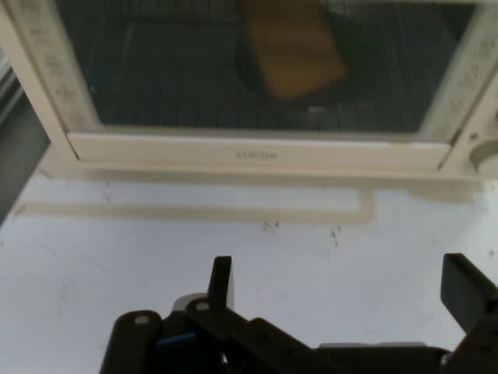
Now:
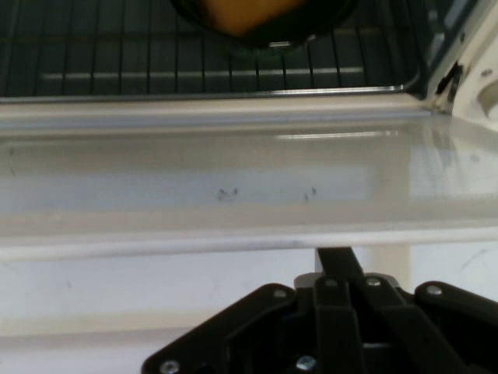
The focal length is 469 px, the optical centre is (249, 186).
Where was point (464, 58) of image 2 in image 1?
[455, 126]
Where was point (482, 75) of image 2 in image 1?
[471, 138]
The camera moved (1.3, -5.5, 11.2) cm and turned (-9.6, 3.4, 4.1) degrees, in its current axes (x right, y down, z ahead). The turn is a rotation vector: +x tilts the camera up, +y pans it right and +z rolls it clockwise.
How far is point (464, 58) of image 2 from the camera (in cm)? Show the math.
Match in image 1: (455, 126)
Lens distortion: small
Without the rotation = (455, 126) rotated by (9.6, -3.4, -4.1) degrees = (422, 32)
Shift in x = 422 - 464 = -42 px
Pixels from centre = 422 - 249 = 173 px
Depth = (focal length * move right - pixels from centre * move ahead) / shift = (469 * 1.3 - 173 * 11.2) / (-42) = (609.7 - 1937.6) / (-42) = -1327.9 / (-42) = 31.6 cm
